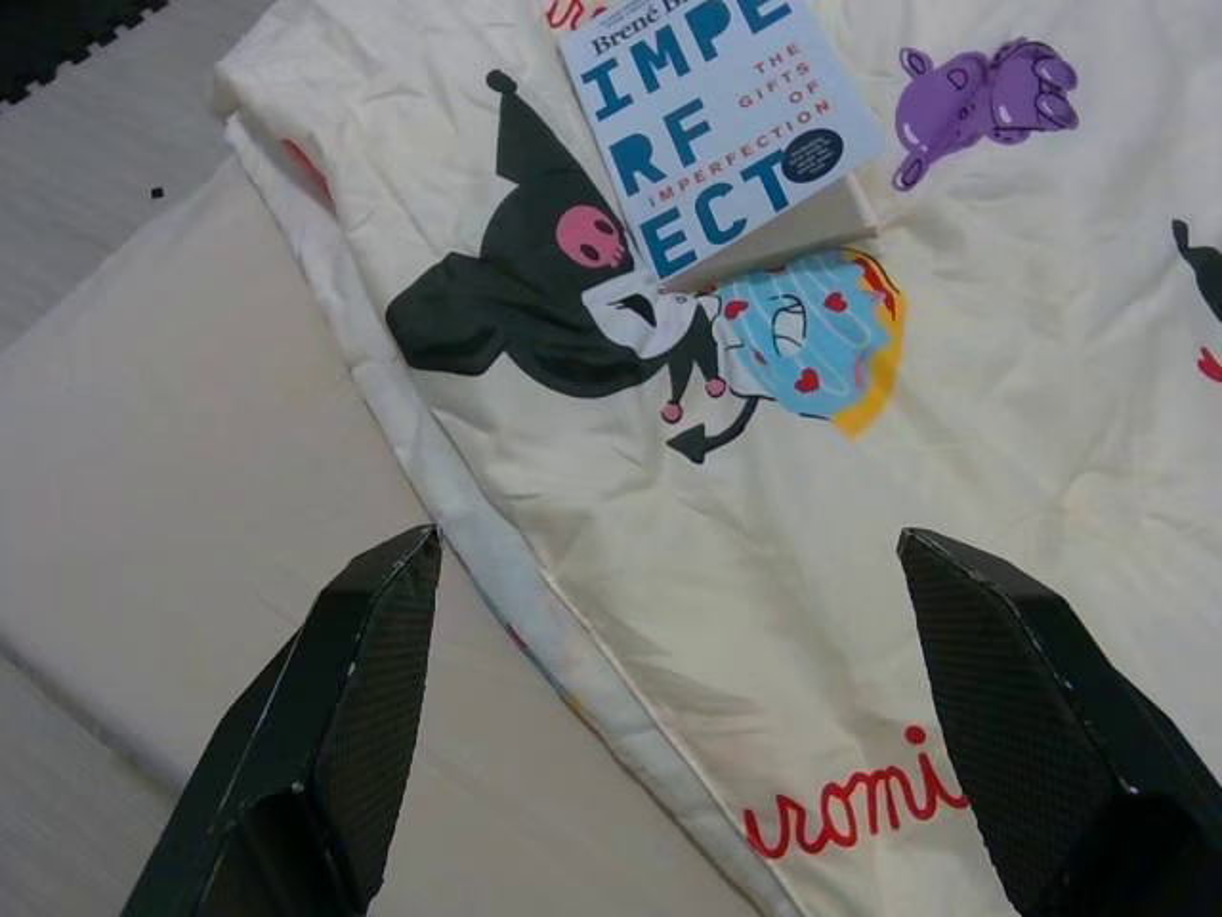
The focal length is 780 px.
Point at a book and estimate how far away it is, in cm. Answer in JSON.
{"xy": [732, 125], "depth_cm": 43.5}
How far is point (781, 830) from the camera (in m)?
0.297
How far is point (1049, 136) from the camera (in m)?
0.437
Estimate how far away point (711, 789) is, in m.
0.309
